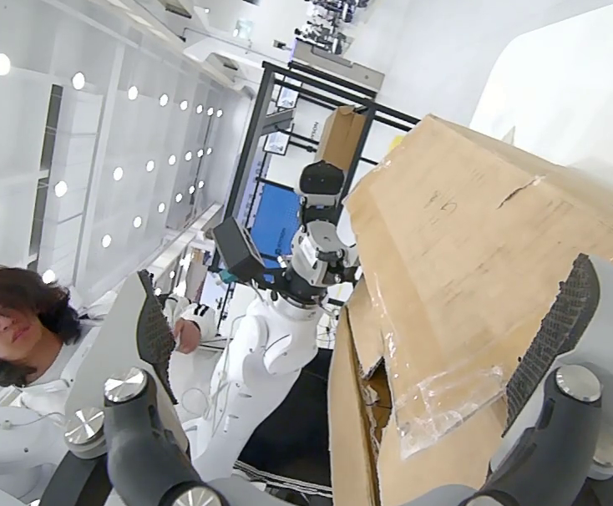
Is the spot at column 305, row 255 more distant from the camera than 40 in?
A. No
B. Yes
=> A.
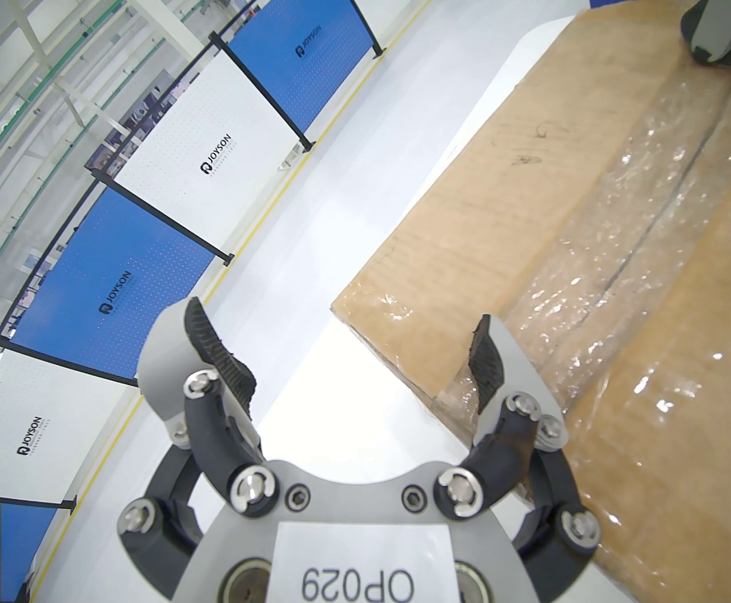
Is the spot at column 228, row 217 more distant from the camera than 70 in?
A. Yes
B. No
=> A.
